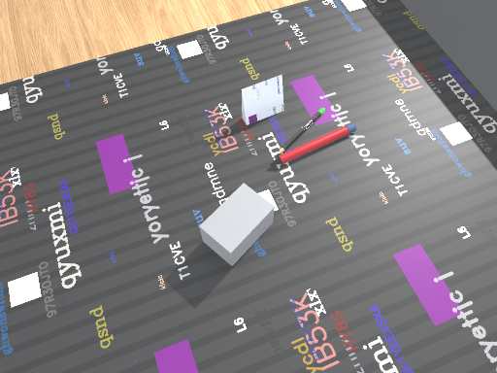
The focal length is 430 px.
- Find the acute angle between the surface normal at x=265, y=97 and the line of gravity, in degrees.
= 76
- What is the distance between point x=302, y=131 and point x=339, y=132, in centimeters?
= 5.4
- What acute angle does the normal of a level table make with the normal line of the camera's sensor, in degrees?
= 29
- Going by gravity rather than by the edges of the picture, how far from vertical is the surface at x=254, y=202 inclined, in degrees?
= 90
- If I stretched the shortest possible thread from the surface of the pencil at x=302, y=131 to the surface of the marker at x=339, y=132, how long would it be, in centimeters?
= 0.5
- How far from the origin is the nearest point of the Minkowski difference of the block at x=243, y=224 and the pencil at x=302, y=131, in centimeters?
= 8.5
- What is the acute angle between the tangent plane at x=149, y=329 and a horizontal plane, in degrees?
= 0
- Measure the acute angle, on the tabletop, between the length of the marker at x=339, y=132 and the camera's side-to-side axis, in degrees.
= 28
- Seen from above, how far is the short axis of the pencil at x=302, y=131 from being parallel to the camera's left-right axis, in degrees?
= 42
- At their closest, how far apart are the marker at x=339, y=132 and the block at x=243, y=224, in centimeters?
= 6.4
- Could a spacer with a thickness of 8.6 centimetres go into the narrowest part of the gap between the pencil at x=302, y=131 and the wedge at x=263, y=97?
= no
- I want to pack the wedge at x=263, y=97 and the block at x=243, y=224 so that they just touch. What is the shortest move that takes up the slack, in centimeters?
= 12.8
